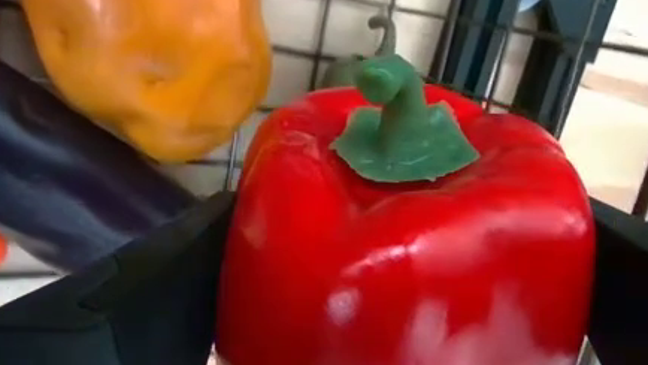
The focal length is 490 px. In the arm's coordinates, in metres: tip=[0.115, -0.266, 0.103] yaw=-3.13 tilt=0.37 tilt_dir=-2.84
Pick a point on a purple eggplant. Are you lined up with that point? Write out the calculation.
Purple eggplant: pixel (21, 168)
Going straight down, the gripper lands at: (408, 218)
Error right in the image ≈ -0.089 m
Error up in the image ≈ 0.004 m
Image right, in the arm's axes = (cos(yaw), sin(yaw)) = (cos(-3.13), sin(-3.13)) = (-1.000, -0.012)
Image up, in the arm's axes = (-sin(yaw), cos(yaw)) = (0.012, -1.000)
Move = error right × image right + error up × image up = -0.089 × (-1.000, -0.012) + 0.004 × (0.012, -1.000) = (0.089, -0.003) m
Target = tip + move = (0.115, -0.266) + (0.089, -0.003) = (0.204, -0.269) m
Length of the move = √(0.089² + (-0.003)²) = 0.089 m
Lined up (within 0.02 m)? 0.089 ≥ 0.02, so no
